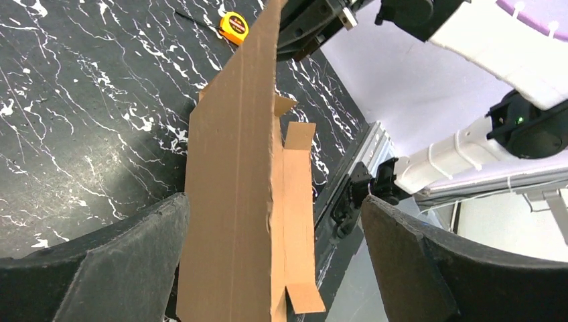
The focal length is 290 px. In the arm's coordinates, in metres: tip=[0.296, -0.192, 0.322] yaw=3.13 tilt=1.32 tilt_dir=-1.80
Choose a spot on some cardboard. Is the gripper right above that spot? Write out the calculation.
Cardboard: pixel (247, 254)
Spot straight below the gripper: (122, 242)
Offset right in the picture ≈ 0.028 m
Offset up in the picture ≈ -0.023 m
Picture right, in the arm's axes = (cos(yaw), sin(yaw)) = (cos(3.13), sin(3.13)) = (-1.000, 0.012)
Picture up, in the arm's axes = (-sin(yaw), cos(yaw)) = (-0.012, -1.000)
Move = offset right × picture right + offset up × picture up = 0.028 × (-1.000, 0.012) + (-0.023) × (-0.012, -1.000) = (-0.028, 0.023) m
Target = tip + move = (0.296, -0.192) + (-0.028, 0.023) = (0.268, -0.169) m
Distance to move = √((-0.028)² + 0.023²) = 0.036 m
Lined up (within 0.02 m)? 0.036 ≥ 0.02, so no
